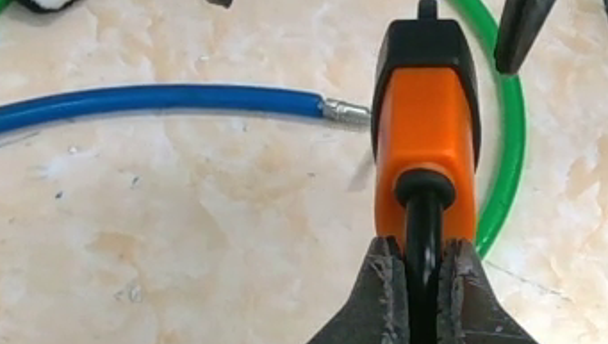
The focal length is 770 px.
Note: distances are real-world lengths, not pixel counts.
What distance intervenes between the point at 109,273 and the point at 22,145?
0.272ft

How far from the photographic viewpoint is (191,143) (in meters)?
0.402

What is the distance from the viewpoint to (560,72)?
44.0 cm

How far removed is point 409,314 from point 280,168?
0.295 m

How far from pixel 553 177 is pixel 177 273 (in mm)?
198

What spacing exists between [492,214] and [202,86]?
0.164 meters

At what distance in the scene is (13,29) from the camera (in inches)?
17.11

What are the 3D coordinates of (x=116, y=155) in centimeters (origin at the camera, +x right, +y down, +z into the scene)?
(-8.9, -0.8, 39.5)

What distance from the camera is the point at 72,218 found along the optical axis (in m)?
0.377

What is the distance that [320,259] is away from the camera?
0.370 meters

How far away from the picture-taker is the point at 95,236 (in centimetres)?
37.2

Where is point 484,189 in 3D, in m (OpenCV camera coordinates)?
(0.095, 0.009, 0.395)

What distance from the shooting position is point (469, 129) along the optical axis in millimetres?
155

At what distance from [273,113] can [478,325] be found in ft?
1.056

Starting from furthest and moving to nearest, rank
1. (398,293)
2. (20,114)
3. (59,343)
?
(20,114) → (59,343) → (398,293)

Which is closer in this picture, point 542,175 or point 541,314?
point 541,314

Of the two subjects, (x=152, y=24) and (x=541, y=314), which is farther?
(x=152, y=24)

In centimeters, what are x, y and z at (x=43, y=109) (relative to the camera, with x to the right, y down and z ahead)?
(-12.5, -3.1, 40.0)

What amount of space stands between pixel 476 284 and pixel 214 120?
1.003ft

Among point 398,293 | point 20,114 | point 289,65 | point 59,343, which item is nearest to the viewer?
point 398,293

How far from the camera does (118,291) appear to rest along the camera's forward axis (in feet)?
1.174

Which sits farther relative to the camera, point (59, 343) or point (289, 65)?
point (289, 65)

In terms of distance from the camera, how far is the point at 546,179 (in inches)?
15.74
